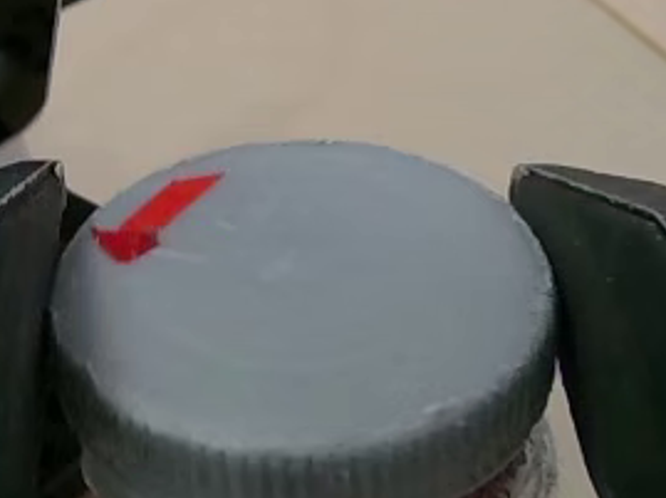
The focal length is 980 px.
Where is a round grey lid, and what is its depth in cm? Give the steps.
Position in the image: (305, 330)
Edge pixels: (55, 340), (553, 340)
Size in pixels = 553 − 55 = 498 px
Actual size ≈ 4.3 cm
Distance = focal length × actual size / size in pixels = 980 × 4.3 / 498 = 8.5 cm
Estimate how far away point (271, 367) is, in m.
0.080
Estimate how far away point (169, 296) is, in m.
0.089
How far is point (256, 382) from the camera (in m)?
0.079
